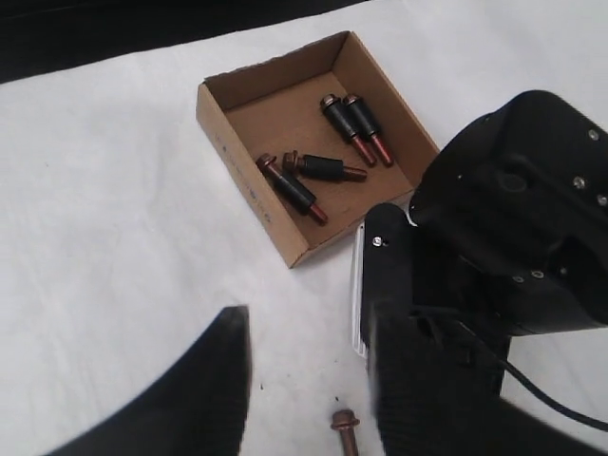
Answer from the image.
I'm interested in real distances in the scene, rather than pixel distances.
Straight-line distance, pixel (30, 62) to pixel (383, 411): 386 mm.
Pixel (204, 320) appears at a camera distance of 333 mm.
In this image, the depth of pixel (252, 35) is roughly 437 mm.
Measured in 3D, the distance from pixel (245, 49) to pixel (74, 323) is 268 mm.
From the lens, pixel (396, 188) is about 414 mm away.
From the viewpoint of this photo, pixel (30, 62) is 370 mm away.
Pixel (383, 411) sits 104 mm from the camera.
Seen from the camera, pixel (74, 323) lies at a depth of 311 mm.
